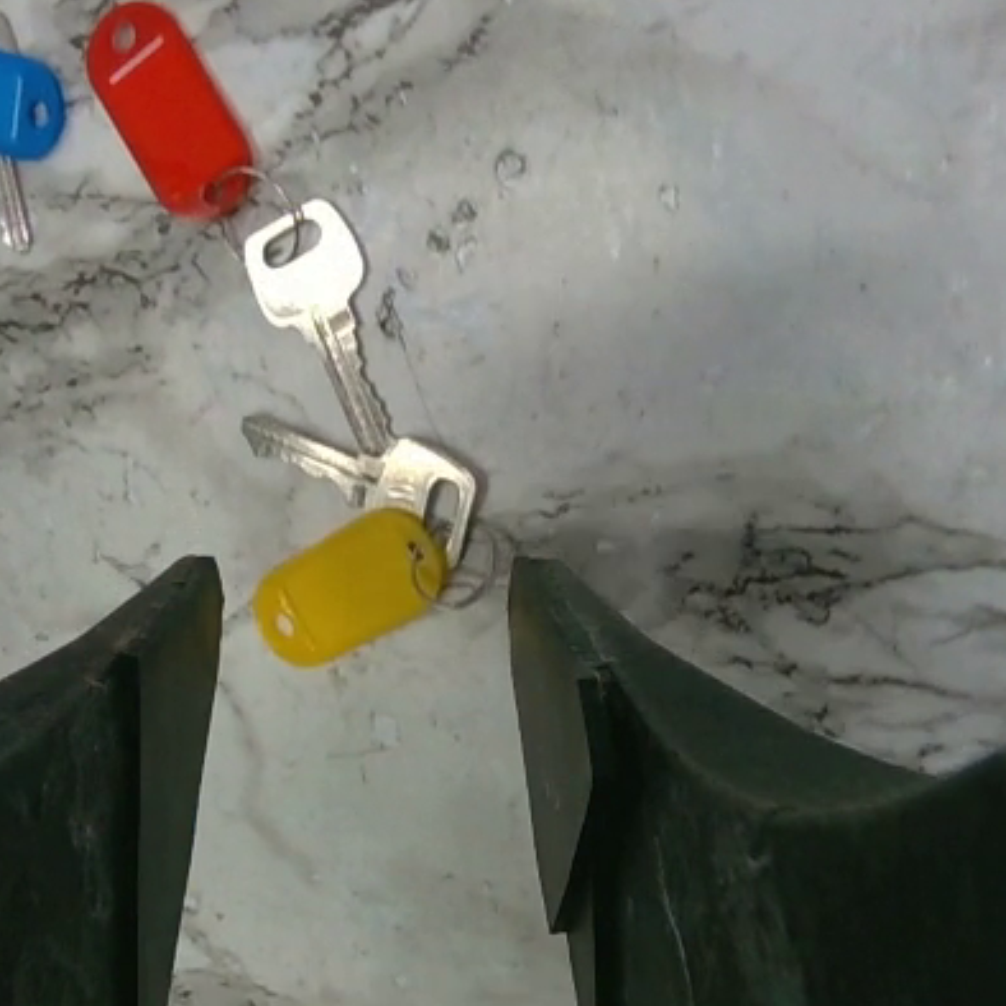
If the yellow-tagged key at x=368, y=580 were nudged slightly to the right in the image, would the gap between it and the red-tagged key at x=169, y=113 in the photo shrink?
no
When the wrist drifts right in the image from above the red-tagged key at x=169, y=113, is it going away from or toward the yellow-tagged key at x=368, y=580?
toward
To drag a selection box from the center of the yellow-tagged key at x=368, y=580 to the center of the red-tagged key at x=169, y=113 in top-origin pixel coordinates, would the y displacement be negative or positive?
negative
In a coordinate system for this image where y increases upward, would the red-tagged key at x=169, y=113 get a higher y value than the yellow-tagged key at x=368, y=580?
yes
